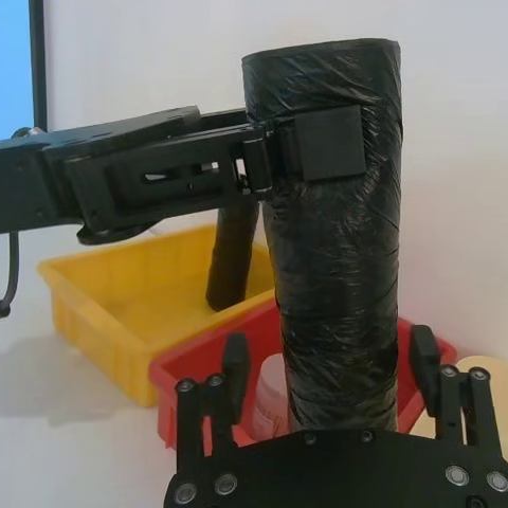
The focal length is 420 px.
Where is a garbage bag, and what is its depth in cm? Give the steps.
Location: (330, 228)
Edges: (267, 237), (398, 233)
Size in pixels = √((398 − 267)² + (237 − 233)²) = 131 px
Actual size ≈ 4.2 cm
Depth = focal length × actual size / size in pixels = 420 × 4.2 / 131 = 13.5 cm
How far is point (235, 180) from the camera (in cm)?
10.7
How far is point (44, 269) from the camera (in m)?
0.39
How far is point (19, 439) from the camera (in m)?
0.31
